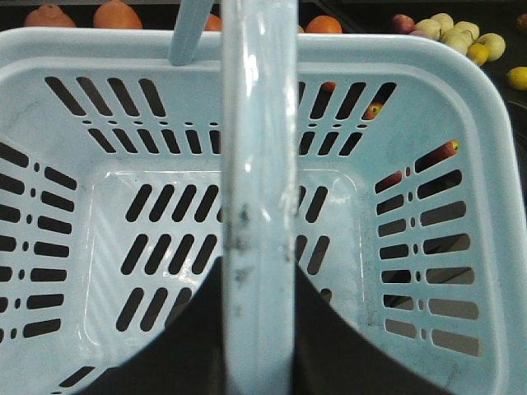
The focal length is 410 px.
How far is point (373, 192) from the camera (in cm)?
31.6
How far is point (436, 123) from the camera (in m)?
0.227
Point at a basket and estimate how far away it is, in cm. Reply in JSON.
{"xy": [410, 228], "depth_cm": 26.2}
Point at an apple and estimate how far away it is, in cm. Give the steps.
Pixel: (491, 40)
Opposite edges: (486, 34), (499, 57)
Size in the image = √((499 − 486)² + (57 − 34)²) = 26 px
True size ≈ 7.8 cm
Depth = focal length × true size / size in the image = 410 × 7.8 / 26 = 123.0 cm
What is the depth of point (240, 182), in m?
0.078
